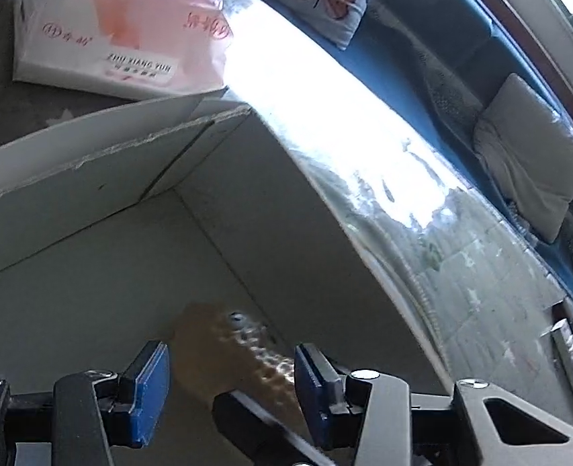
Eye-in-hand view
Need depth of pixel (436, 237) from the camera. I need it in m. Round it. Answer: 0.44 m
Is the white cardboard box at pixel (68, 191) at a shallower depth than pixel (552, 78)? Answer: yes
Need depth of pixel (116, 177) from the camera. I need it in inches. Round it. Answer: 7 in
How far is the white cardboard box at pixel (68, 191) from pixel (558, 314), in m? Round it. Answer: 0.65 m
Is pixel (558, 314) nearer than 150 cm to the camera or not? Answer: yes
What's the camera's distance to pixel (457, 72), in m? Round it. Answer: 1.77 m
